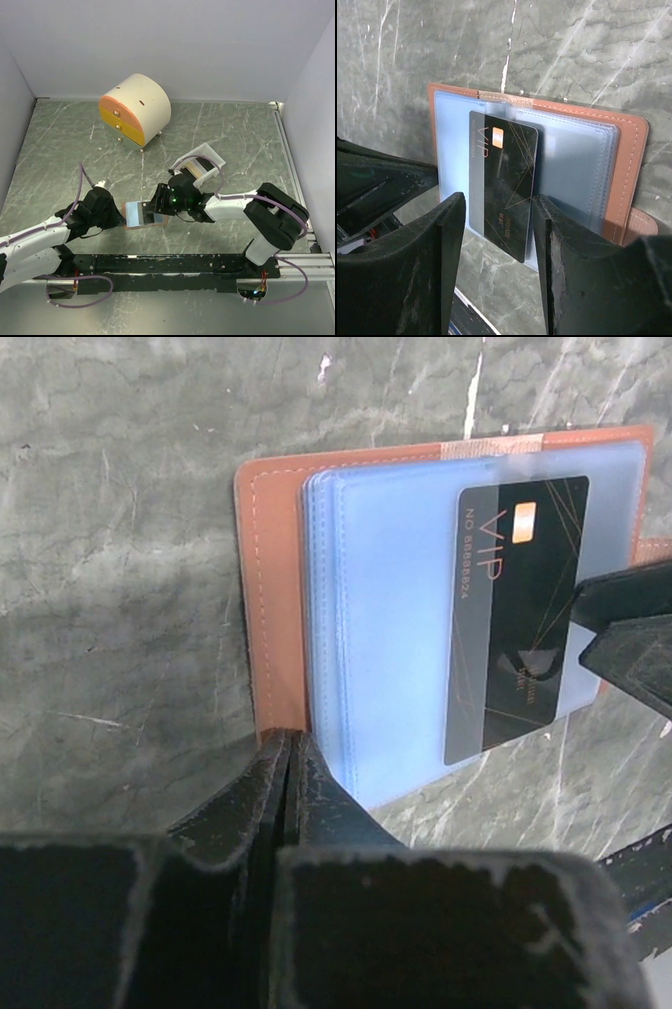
With respect to the gripper tips, the lateral displacement of the black VIP credit card at (520, 616) is 0.062 m right.
The approach-axis offset between the TCP and the black VIP credit card at (520, 616) is 0.042 m.
